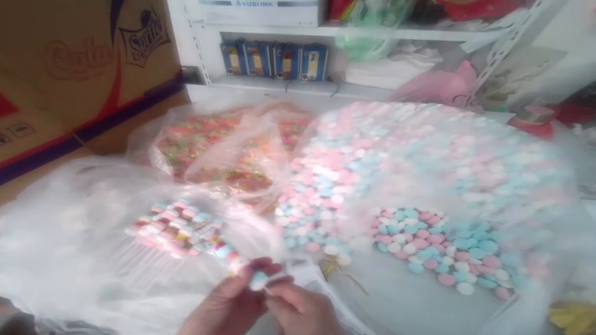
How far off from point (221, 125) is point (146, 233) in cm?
40.8

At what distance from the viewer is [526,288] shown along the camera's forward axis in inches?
15.21

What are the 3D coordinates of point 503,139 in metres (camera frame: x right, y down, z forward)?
(0.421, -0.075, 0.483)

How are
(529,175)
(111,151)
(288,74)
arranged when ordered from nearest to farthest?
(529,175) < (111,151) < (288,74)

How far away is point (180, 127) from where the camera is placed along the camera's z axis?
640 mm

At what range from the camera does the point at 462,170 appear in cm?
45.9

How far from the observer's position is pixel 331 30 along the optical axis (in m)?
0.912

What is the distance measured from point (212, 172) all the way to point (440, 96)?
32.00 inches

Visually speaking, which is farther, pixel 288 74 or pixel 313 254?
pixel 288 74

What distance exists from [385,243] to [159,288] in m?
0.434

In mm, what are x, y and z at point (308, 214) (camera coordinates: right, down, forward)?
(21, 134, 467)

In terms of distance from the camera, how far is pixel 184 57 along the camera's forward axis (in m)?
1.424

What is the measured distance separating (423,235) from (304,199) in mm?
260

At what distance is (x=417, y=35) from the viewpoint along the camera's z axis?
852mm

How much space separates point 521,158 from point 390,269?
390 mm

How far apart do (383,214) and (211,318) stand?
1.219 ft

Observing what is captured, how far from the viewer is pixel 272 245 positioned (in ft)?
1.423

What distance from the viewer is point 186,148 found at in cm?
60.9

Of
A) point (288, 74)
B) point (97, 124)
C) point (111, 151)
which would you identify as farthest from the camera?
point (288, 74)

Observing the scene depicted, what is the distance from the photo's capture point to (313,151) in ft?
1.796

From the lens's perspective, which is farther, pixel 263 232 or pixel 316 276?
pixel 263 232

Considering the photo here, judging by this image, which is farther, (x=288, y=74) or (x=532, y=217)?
(x=288, y=74)

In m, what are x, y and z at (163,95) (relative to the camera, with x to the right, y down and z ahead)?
(-0.419, -0.292, 0.705)
